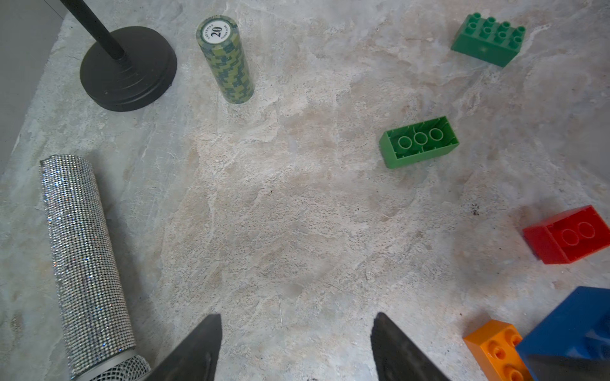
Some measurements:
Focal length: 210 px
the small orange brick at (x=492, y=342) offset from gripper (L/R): 149 millimetres right
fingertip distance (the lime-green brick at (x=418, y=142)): 199 millimetres
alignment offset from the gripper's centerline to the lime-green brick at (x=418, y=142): 122 millimetres right, then 39 millimetres up
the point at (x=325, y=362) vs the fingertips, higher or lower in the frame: lower
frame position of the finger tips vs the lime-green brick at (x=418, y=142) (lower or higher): lower
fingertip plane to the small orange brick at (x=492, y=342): 36 millimetres
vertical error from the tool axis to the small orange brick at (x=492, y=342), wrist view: 75 millimetres down
